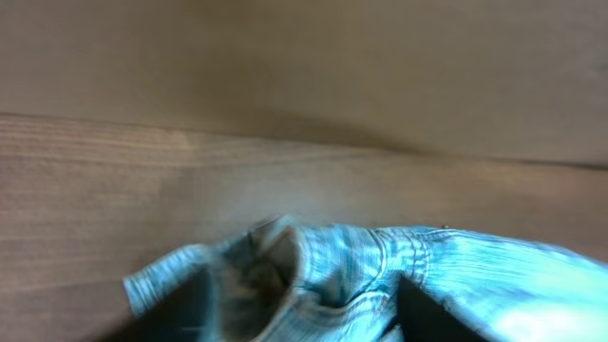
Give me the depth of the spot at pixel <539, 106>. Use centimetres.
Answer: 29.1 centimetres
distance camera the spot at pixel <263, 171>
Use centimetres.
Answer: 37.7 centimetres
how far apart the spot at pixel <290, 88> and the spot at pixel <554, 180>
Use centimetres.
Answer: 48.4 centimetres
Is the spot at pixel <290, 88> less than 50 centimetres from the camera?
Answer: yes
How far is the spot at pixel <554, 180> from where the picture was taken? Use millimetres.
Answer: 494 millimetres
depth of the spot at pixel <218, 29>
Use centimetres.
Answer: 18.9 centimetres
